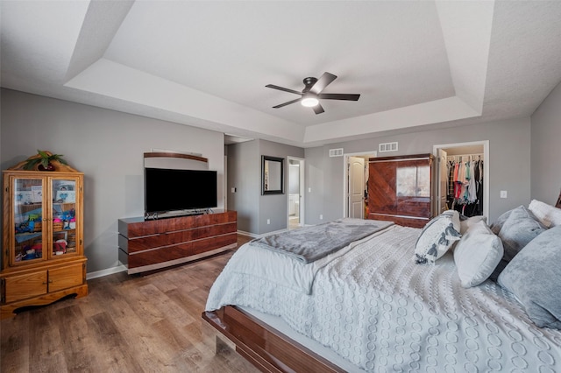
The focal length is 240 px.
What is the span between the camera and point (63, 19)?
162cm

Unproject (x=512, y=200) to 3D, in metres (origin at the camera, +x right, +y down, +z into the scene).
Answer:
(3.77, 0.22, 3.84)

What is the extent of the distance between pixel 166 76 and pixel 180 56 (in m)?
0.61

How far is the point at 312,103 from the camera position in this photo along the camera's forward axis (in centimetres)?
309

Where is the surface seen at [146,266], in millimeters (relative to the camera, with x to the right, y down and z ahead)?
(-1853, 1112, 3279)

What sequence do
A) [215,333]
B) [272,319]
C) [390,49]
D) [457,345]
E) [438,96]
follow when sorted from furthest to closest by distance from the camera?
[438,96], [390,49], [215,333], [272,319], [457,345]

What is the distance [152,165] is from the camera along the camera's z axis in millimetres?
3775

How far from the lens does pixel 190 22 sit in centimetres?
206

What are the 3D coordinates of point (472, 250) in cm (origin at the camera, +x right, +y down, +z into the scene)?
(105, 35, 129)

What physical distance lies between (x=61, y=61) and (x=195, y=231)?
2.58 meters

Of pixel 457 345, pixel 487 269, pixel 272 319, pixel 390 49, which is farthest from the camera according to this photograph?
pixel 390 49

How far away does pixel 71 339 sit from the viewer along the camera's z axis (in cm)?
199

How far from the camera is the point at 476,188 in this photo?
16.2 feet

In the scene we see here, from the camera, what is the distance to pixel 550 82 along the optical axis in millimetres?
2344

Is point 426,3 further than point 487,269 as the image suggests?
Yes

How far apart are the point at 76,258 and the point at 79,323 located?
83 cm

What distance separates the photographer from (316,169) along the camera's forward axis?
642cm

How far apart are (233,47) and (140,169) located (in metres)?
2.42

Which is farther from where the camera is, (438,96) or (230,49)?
(438,96)

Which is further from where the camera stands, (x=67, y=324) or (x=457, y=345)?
(x=67, y=324)

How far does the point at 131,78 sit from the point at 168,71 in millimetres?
471

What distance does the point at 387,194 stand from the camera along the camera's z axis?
463cm

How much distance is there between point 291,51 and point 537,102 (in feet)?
10.5
